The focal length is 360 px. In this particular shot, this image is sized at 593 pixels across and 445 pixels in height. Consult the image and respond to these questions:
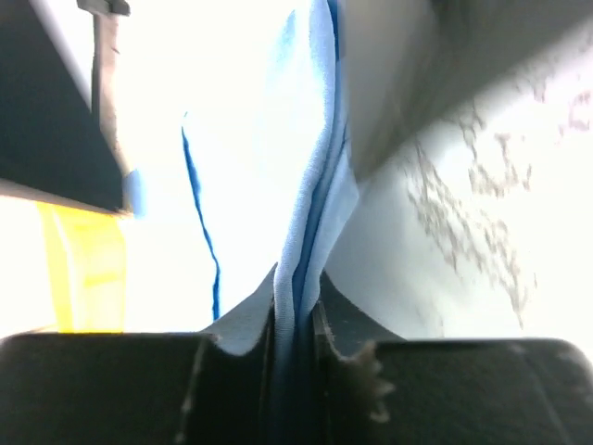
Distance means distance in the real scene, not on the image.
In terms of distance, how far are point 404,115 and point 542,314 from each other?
77 mm

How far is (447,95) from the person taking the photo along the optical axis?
0.375 ft

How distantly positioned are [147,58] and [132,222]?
0.607 ft

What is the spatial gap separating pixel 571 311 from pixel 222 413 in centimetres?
10.1

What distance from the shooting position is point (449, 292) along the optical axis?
0.413ft

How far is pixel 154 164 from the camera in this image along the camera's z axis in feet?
1.06

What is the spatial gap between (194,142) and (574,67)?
22.0cm

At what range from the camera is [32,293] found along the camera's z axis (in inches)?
26.42

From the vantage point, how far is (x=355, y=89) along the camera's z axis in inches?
5.56

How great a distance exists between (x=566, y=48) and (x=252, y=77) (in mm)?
142

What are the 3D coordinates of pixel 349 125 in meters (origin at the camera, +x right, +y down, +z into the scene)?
(0.019, -0.040, 0.146)

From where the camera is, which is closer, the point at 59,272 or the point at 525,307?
the point at 525,307

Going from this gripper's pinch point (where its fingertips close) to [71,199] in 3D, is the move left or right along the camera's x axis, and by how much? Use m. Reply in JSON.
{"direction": "left", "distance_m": 0.054}

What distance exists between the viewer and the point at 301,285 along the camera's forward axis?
10.5 centimetres

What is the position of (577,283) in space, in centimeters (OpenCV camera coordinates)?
(7.5, 1.6, 9.7)

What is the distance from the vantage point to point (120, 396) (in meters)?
0.03

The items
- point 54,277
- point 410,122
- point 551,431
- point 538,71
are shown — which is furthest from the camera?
point 54,277

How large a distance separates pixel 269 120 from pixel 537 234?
131mm

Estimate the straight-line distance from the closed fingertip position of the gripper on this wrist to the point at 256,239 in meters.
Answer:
0.07

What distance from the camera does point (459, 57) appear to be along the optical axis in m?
0.11

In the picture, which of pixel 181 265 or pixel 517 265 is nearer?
pixel 517 265

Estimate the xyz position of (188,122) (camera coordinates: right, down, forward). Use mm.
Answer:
(-80, -72, 257)

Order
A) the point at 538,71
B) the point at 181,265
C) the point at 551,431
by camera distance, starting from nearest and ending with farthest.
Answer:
the point at 551,431
the point at 538,71
the point at 181,265

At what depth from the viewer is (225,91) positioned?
214 millimetres

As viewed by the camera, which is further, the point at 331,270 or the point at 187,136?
the point at 187,136

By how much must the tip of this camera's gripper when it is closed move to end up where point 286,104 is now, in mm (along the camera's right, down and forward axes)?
(-6, -76, 24)

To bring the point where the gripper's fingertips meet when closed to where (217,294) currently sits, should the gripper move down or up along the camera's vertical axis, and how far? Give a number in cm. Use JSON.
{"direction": "down", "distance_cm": 3.4}
